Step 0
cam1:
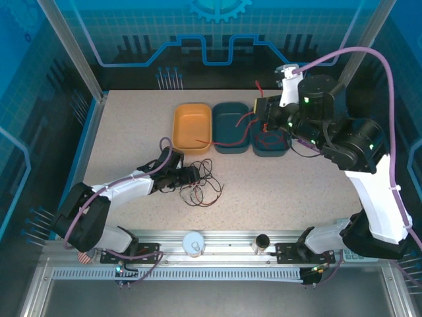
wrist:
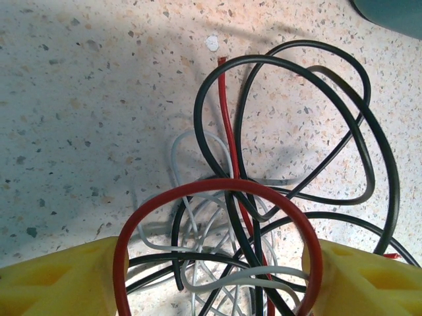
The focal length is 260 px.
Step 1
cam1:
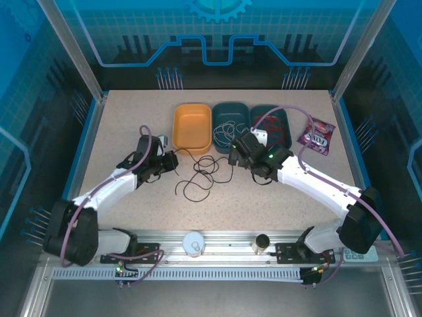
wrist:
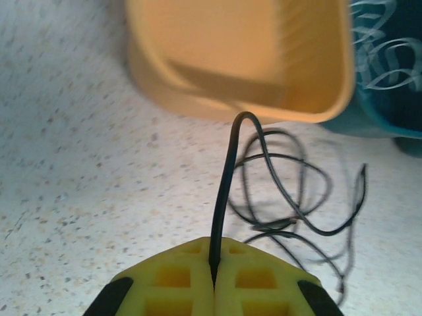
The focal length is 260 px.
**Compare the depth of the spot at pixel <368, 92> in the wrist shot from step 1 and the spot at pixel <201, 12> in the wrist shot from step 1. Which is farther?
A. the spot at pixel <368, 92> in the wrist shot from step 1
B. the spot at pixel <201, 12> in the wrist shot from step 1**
A.

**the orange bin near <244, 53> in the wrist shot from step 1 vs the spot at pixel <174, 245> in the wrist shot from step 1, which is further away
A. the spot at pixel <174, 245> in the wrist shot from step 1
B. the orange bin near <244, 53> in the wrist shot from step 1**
B.

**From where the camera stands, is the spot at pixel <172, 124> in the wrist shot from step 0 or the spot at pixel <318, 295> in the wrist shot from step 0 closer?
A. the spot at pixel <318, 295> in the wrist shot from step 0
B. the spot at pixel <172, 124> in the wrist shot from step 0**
A.

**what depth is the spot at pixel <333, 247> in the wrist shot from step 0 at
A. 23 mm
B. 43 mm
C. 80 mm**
C.

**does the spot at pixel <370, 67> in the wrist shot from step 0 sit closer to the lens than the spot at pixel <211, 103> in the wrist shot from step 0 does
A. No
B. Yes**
A.

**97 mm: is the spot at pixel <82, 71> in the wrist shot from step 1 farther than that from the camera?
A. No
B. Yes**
B.

